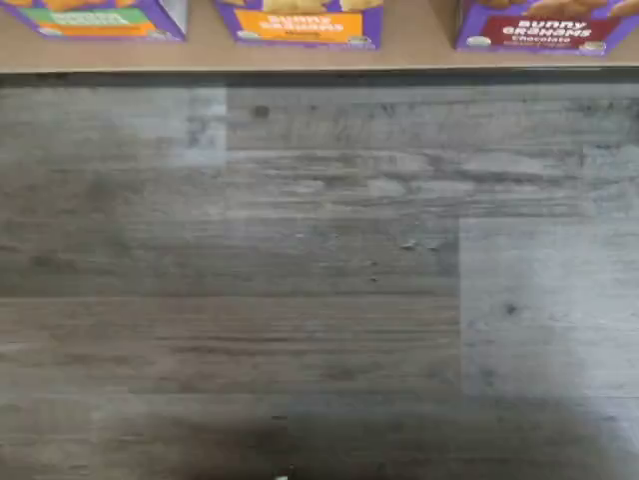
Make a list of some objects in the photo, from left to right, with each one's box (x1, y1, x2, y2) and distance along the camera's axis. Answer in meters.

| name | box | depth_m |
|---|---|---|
| purple cracker box | [215, 0, 383, 50] | 0.513 |
| purple cracker box | [456, 0, 639, 56] | 0.497 |

